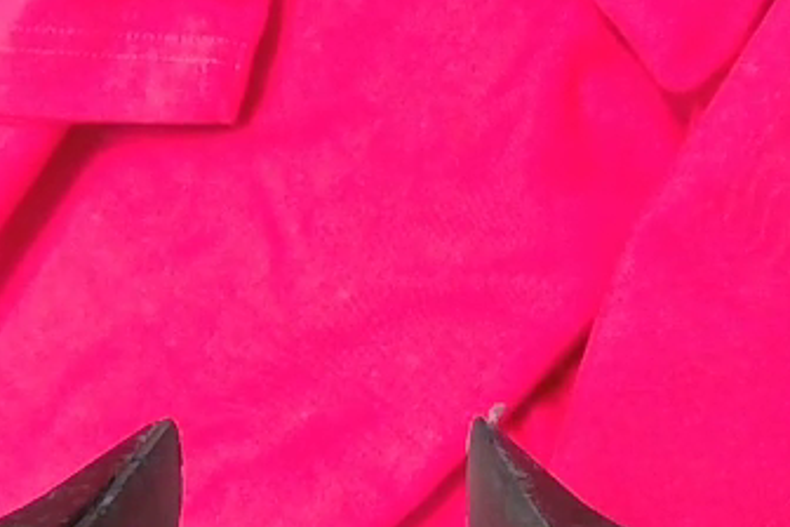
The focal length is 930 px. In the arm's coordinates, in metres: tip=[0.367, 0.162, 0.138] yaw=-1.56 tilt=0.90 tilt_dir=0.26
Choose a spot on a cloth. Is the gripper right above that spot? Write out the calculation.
Cloth: pixel (316, 118)
Spot straight below the gripper: (454, 392)
Offset right in the image: about -0.043 m
Offset up in the image: about 0.079 m
Image right, in the arm's axes = (cos(yaw), sin(yaw)) = (cos(-1.56), sin(-1.56)) = (0.011, -1.000)
Image up, in the arm's axes = (-sin(yaw), cos(yaw)) = (1.000, 0.011)
Move = offset right * image right + offset up * image up = -0.043 * (0.011, -1.000) + 0.079 * (1.000, 0.011) = (0.079, 0.044) m
Goal = tip + move = (0.367, 0.162) + (0.079, 0.044) = (0.446, 0.206) m
Distance to move = sqrt(0.079^2 + 0.044^2) = 0.090 m
Lined up (within 0.02 m)? 0.090 >= 0.02, so no
